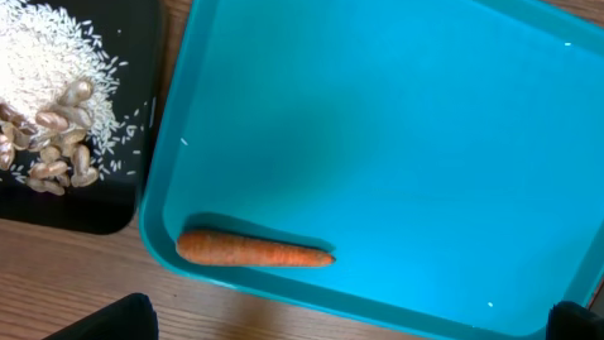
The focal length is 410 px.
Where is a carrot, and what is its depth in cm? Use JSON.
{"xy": [206, 247], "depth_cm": 32.8}
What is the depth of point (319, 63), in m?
0.320
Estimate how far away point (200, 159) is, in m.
0.329
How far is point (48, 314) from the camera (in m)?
0.352
